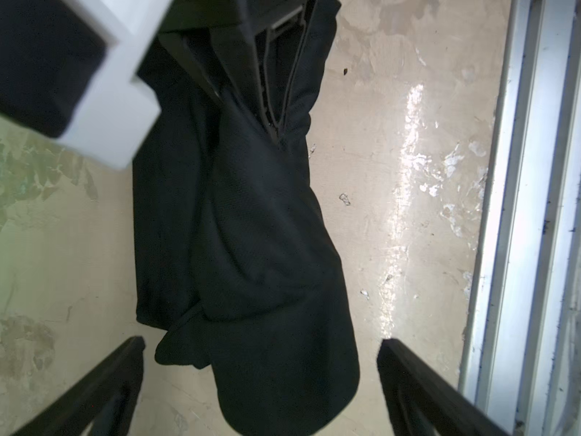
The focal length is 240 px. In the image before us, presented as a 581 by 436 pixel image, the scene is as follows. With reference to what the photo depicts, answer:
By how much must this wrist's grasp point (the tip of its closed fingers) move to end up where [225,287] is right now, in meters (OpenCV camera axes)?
(-0.034, -0.007, 0.057)

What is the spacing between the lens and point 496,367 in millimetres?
222

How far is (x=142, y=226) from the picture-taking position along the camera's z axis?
0.718ft

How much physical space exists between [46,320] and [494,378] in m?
0.44

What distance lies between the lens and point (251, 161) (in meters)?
0.14

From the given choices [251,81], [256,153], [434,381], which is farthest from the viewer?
[256,153]

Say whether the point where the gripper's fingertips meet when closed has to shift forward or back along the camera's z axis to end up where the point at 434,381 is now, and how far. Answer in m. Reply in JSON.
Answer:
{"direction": "back", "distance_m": 0.023}

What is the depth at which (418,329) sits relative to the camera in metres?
0.22

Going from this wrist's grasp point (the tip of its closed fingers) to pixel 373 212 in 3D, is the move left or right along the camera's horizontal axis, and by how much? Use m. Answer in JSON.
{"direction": "right", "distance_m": 0.080}

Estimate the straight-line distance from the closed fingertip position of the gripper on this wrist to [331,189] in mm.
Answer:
153

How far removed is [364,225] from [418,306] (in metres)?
0.08

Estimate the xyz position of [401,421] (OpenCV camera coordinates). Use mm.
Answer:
(37, 64, 87)

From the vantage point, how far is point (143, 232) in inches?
8.62

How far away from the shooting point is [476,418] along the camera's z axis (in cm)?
6.3

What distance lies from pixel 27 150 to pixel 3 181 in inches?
1.77

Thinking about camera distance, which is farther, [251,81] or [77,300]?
[77,300]

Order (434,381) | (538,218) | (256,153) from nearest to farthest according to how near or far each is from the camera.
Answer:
1. (434,381)
2. (256,153)
3. (538,218)

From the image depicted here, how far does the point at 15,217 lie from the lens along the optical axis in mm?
244

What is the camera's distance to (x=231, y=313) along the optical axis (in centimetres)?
15.6

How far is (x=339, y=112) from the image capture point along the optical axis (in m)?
0.22

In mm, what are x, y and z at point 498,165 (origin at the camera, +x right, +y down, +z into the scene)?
(169, -41, 215)

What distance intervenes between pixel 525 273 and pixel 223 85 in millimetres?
267

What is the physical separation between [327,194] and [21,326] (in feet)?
1.19

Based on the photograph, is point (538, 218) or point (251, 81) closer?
point (251, 81)

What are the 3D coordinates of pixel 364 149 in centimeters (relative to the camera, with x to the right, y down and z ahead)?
(6.4, -5.6, 22.0)

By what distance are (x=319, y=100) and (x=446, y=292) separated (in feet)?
0.63
